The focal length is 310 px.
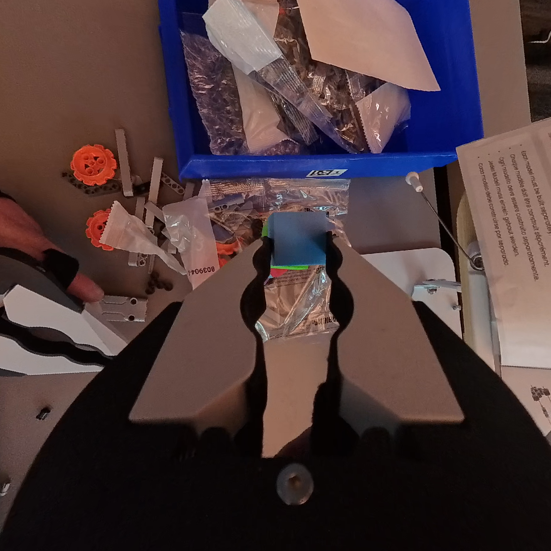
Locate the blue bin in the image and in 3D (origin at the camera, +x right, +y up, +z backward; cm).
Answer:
(449, 59), at (18.6, 22.9, -31.0)

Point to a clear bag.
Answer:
[277, 204]

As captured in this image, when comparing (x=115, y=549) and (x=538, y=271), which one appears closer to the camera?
(x=115, y=549)

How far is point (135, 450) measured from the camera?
6.0cm

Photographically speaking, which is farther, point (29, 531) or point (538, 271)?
point (538, 271)

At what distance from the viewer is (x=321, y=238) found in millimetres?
143

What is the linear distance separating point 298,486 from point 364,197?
14.41 inches

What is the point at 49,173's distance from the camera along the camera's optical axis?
315 millimetres

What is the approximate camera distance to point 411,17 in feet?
1.148

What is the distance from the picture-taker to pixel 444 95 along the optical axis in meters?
0.318

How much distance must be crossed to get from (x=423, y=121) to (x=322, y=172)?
14.6cm

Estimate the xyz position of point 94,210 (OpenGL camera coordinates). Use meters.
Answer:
(-0.175, 0.065, -0.321)

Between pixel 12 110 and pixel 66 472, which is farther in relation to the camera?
pixel 12 110

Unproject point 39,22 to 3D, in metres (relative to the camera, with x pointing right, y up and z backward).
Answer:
(-0.225, 0.245, -0.315)

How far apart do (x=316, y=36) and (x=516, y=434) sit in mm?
288

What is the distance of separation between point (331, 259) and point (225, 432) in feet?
0.257

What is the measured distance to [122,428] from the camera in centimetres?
6.4

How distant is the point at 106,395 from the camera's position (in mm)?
70

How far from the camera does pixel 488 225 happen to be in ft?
0.627
